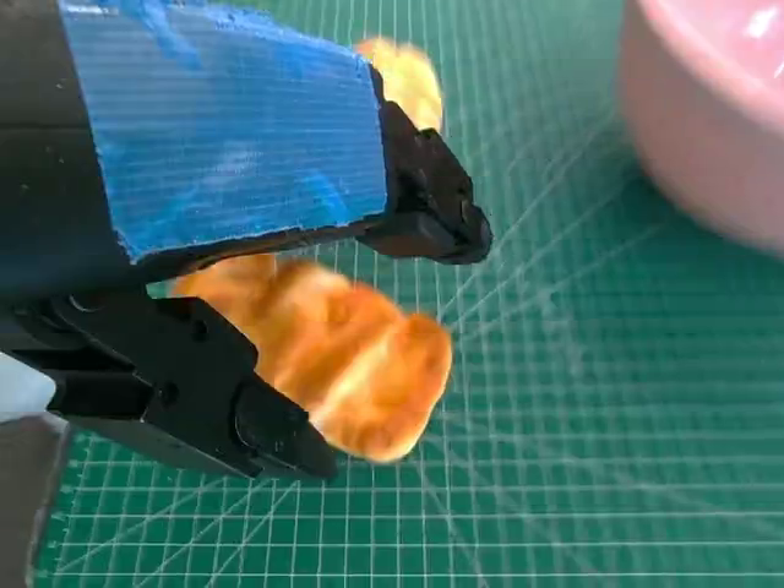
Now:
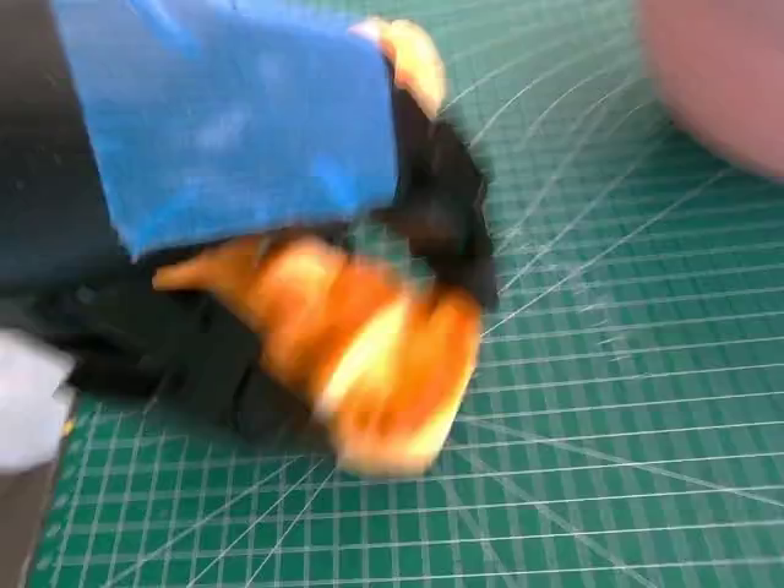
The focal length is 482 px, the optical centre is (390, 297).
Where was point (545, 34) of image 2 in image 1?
[538, 63]
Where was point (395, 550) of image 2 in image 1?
[372, 521]
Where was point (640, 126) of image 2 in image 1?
[613, 162]
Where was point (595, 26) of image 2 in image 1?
[584, 60]
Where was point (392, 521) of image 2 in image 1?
[372, 497]
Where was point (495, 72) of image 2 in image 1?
[489, 95]
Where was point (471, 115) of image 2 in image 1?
[464, 135]
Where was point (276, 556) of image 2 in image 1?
[269, 522]
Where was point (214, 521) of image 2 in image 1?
[215, 489]
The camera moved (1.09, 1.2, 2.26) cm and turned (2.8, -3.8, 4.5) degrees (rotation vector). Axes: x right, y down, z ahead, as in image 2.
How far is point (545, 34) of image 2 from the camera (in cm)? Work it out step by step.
Same point in image 1: (538, 63)
Lens distortion: small
With the camera's turn undone = (538, 63) rotated by (-2.8, 3.8, -4.5) degrees = (552, 75)
Parallax in y = 75 - 34 = 41 px
Pixels from centre = 75 - 297 = -222 px
Depth = (focal length × move down - pixels from centre × move ahead) / parallax = (482 × 1.2 - (-222) × 2.26) / 41 = (578.4 - (-501.72)) / 41 = 1080.12 / 41 = 26.3 cm
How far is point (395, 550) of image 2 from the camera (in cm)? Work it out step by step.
Same point in image 1: (372, 521)
Lens distortion: small
With the camera's turn undone = (372, 521) rotated by (-2.8, 3.8, -4.5) degrees = (423, 550)
Parallax in x = 423 - 395 = 28 px
Pixels from centre = 423 - 390 = 33 px
Depth = (focal length × move right - pixels from centre × move ahead) / parallax = (482 × 1.09 - 33 × 2.26) / 28 = (525.38 - 74.58) / 28 = 450.8 / 28 = 16.1 cm
